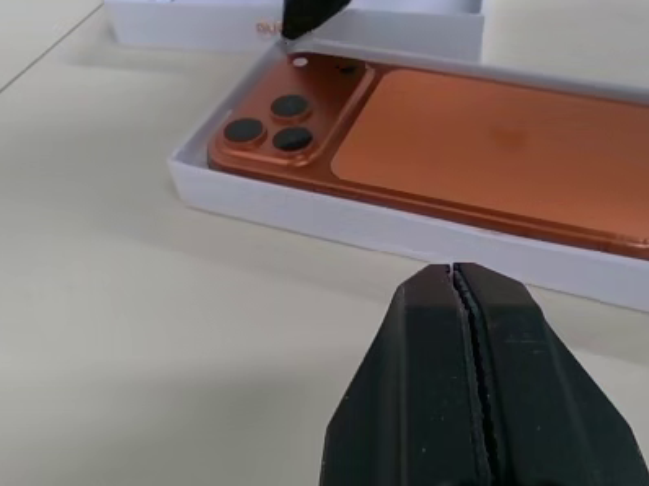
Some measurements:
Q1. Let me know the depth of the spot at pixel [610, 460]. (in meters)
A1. About 0.059 meters

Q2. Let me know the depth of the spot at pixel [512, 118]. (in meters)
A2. About 0.224 meters

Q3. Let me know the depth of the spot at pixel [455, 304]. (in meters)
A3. About 0.078 meters

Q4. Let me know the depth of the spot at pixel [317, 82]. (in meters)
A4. About 0.249 meters

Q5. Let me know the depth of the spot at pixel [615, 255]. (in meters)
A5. About 0.182 meters

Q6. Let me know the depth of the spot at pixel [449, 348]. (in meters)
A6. About 0.070 meters

